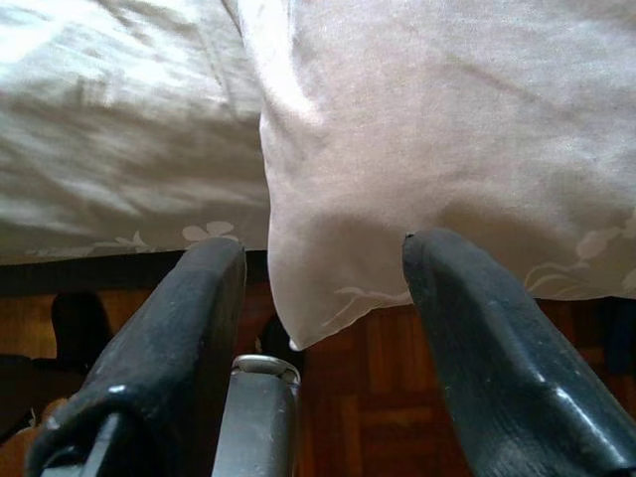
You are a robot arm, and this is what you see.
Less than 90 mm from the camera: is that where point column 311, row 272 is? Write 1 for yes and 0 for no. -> 0
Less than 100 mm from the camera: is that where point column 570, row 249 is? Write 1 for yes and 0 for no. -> 0
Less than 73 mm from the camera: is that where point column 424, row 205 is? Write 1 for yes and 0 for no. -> 0
